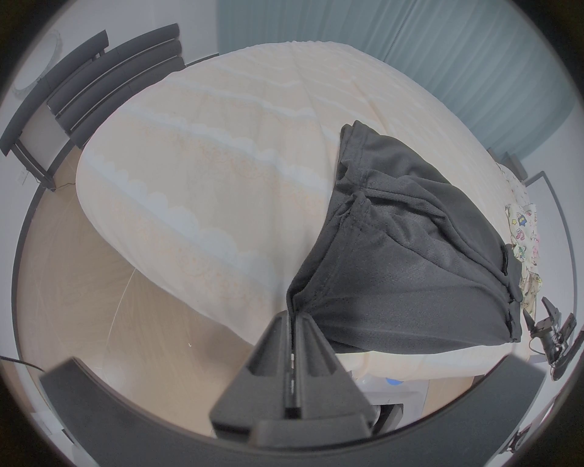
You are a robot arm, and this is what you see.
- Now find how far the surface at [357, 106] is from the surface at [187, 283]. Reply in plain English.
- The distance separating the surface at [187, 283] and the surface at [357, 106] is roughly 29.5 cm.
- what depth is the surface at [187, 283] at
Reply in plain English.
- The depth of the surface at [187, 283] is 8.4 cm.
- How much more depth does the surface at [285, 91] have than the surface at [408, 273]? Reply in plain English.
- Taking the surface at [408, 273] as the reference, the surface at [285, 91] is farther away by 6.9 cm.
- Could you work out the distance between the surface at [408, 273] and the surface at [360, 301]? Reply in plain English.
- The surface at [408, 273] and the surface at [360, 301] are 4.2 cm apart.
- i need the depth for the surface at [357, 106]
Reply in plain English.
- The surface at [357, 106] sits 18.8 cm from the camera.
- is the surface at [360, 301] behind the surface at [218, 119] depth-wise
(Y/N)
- N
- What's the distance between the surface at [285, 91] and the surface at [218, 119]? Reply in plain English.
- The surface at [285, 91] and the surface at [218, 119] sit about 10.6 cm from each other.
